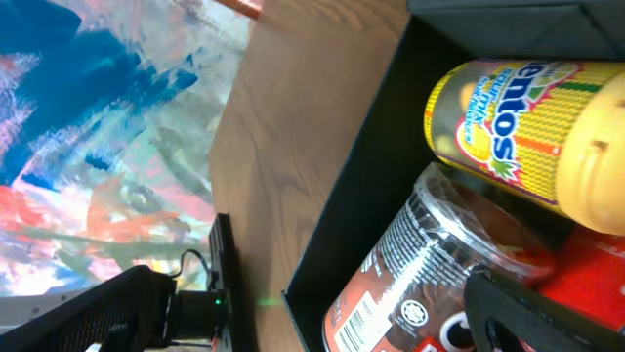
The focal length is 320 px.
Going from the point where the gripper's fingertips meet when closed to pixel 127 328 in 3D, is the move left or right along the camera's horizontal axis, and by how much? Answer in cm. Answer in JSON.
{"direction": "left", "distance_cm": 4.6}

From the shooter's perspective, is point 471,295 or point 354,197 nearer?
point 471,295

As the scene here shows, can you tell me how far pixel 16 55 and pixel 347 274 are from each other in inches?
35.59

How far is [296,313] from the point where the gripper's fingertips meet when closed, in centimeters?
10.6

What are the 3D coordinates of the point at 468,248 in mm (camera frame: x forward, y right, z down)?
(115, 58, 27)

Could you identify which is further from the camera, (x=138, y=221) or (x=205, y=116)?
(x=138, y=221)

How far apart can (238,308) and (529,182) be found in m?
0.416

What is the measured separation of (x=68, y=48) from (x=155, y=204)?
1.580 feet

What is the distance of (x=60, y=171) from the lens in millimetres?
856

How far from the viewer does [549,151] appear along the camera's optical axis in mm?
105

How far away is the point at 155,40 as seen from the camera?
0.767 meters

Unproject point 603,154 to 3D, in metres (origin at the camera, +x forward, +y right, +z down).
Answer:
(0.094, 0.088, -0.006)

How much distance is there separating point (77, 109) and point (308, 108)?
69.7 cm

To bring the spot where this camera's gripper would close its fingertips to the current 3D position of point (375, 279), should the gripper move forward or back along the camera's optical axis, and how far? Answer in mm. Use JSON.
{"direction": "forward", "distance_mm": 54}

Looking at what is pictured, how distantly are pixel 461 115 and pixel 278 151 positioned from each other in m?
0.349

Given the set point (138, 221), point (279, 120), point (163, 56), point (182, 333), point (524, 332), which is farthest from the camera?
point (138, 221)

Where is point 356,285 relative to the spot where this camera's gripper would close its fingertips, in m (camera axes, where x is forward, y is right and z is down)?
(0.066, 0.024, 0.021)

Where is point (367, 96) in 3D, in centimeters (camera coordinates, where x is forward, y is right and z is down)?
(30.5, 5.6, -7.5)

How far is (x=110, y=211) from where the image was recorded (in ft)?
3.177

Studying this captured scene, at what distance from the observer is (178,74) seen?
0.819 m

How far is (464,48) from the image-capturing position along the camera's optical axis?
164 mm

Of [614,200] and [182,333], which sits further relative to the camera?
[182,333]

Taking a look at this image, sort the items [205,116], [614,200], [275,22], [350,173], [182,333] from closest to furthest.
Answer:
[614,200]
[350,173]
[182,333]
[275,22]
[205,116]

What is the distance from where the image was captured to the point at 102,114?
0.815 meters

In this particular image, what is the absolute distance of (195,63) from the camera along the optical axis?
817 millimetres

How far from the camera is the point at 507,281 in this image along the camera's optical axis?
0.082 m

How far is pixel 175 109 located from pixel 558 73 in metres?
0.891
